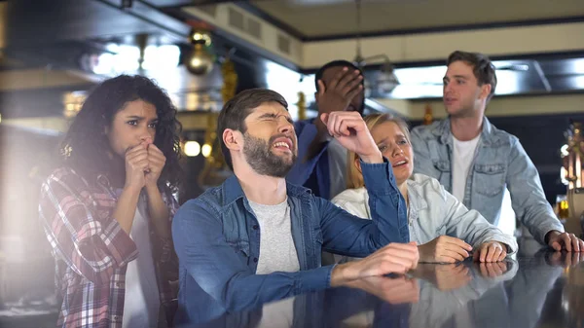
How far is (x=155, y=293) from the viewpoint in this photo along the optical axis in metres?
2.18

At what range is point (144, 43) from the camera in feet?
27.1

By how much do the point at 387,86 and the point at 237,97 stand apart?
19.0 ft

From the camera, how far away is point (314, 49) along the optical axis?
32.4ft

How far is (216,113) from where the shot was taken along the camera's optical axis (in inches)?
508

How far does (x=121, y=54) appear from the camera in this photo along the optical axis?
893 centimetres

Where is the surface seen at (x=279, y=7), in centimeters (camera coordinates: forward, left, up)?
(869, 14, 182)

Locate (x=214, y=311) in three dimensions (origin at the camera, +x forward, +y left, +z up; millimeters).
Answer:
(1703, 176, -336)

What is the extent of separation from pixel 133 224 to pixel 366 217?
2.31 ft

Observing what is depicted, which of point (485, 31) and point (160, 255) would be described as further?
point (485, 31)

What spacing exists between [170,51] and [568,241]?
6.91m

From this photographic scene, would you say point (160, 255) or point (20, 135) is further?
point (20, 135)

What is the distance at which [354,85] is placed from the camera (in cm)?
271

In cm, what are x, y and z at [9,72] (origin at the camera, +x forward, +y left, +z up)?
(1122, 423, 137)

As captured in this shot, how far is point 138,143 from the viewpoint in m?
2.26

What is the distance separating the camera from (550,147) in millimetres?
14414

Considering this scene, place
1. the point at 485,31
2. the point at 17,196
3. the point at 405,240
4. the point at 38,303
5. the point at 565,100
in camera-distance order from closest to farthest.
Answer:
the point at 405,240 < the point at 38,303 < the point at 485,31 < the point at 17,196 < the point at 565,100

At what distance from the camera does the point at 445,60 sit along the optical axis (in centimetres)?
923

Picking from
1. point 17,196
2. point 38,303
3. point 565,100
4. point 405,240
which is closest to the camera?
point 405,240

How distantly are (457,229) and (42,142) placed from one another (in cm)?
1423

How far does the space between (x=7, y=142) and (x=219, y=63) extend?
6.79m

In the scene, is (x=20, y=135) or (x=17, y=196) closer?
(x=17, y=196)

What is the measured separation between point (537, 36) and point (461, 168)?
6.34 m
